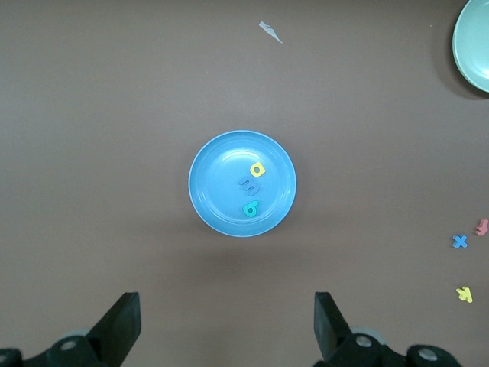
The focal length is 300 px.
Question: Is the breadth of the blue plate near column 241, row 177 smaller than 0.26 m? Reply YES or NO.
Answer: YES

